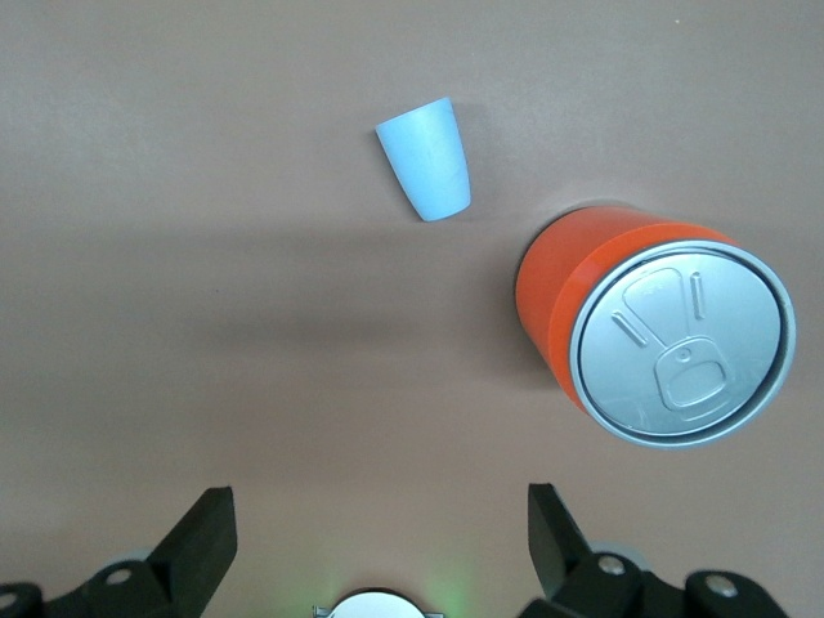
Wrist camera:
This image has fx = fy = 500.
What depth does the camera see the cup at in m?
0.462

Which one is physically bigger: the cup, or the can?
can

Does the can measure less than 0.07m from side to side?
no

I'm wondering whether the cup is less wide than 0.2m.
yes

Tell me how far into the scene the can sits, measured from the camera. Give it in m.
0.364

